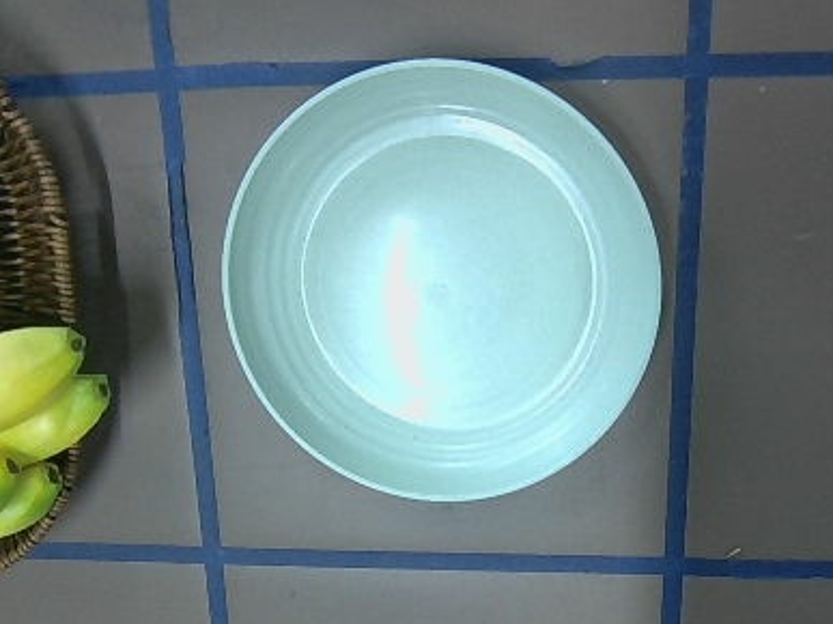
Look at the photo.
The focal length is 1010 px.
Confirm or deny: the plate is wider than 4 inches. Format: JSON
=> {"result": true}
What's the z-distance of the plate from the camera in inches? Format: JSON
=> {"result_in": 18.3}
